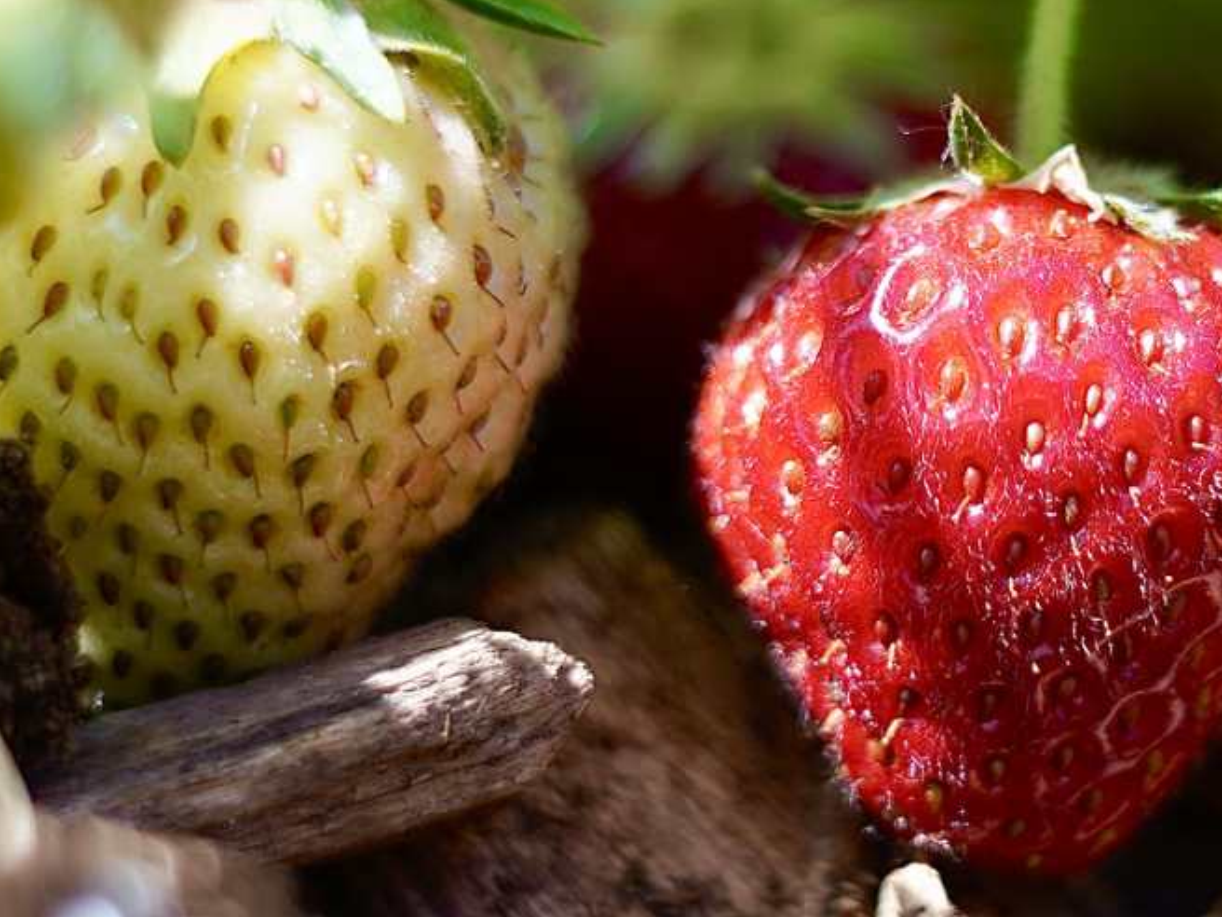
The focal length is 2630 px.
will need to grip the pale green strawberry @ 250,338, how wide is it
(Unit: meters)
~0.025 meters

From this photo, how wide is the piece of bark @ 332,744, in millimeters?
~7 millimeters

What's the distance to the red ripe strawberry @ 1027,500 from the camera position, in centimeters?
~11.0 centimeters

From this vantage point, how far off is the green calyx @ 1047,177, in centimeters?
~11.7 centimeters

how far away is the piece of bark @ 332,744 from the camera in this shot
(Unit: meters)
~0.100 meters

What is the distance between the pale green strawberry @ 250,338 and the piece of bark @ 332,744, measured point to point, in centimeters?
~1.7 centimeters

